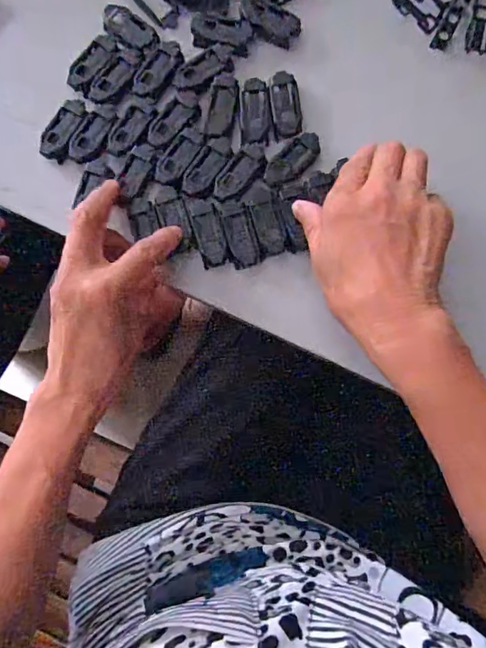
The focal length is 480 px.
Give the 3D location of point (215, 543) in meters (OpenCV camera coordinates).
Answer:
(-0.022, 0.174, 0.375)

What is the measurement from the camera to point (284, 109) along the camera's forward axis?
37.0 centimetres

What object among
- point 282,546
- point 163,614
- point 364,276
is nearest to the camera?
point 163,614

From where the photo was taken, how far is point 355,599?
0.25 metres

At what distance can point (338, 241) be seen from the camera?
298mm

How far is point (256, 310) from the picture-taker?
36.3 centimetres

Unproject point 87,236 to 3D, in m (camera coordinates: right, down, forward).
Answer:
(-0.100, -0.056, 0.308)

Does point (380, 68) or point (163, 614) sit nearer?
point (163, 614)

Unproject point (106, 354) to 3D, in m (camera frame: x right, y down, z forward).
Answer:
(-0.089, 0.020, 0.311)

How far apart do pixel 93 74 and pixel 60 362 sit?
0.23 meters

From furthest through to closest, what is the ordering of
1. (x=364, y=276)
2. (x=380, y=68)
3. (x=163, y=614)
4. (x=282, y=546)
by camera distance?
(x=380, y=68)
(x=282, y=546)
(x=364, y=276)
(x=163, y=614)

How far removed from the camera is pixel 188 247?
0.36 metres

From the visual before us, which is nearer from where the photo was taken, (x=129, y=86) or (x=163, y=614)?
(x=163, y=614)

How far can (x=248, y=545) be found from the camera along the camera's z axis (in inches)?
14.33

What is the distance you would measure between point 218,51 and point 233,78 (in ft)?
0.08

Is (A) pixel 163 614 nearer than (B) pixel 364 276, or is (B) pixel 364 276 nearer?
(A) pixel 163 614

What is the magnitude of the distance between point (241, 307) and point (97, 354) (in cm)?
11.2

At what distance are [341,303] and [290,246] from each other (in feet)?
0.25

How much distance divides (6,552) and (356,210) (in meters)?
0.31

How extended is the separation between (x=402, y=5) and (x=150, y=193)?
0.805ft

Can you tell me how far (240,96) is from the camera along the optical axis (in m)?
0.38

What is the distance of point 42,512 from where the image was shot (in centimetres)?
31.0

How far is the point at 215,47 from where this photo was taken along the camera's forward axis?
0.38 metres
